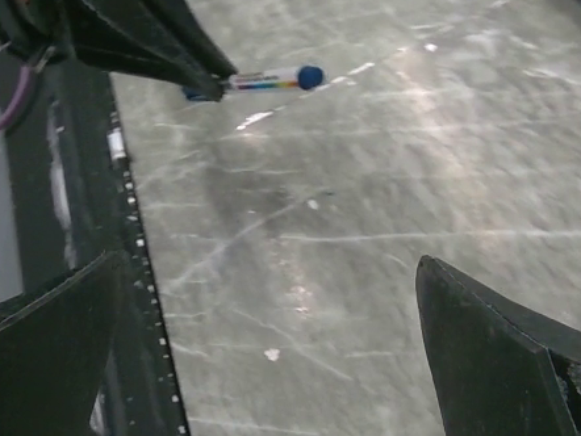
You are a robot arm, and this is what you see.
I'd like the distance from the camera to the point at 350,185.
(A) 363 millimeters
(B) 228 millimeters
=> A
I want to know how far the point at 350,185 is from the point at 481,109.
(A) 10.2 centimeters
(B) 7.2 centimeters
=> A
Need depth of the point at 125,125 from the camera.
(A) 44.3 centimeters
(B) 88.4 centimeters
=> A
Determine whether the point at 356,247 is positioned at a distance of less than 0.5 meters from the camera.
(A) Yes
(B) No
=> A
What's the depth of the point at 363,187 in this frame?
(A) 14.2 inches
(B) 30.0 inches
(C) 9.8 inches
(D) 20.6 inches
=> A
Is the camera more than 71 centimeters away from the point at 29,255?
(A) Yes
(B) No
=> B
